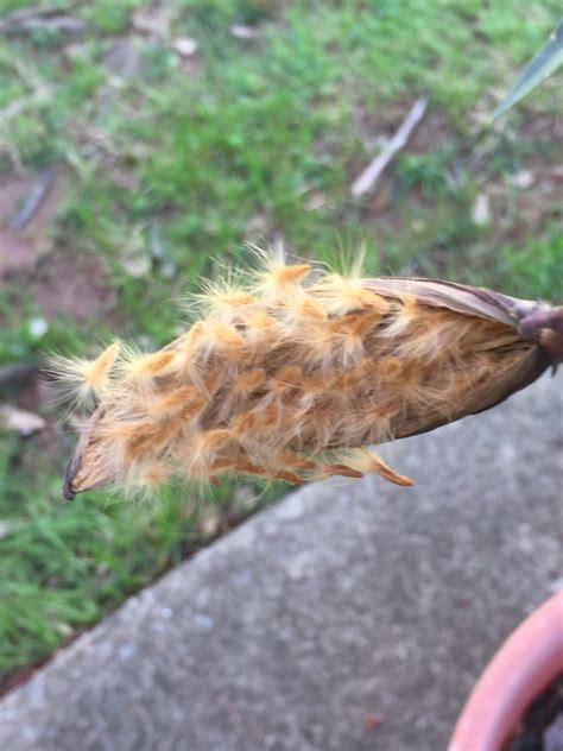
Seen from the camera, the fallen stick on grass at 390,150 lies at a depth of one hundred three centimetres.
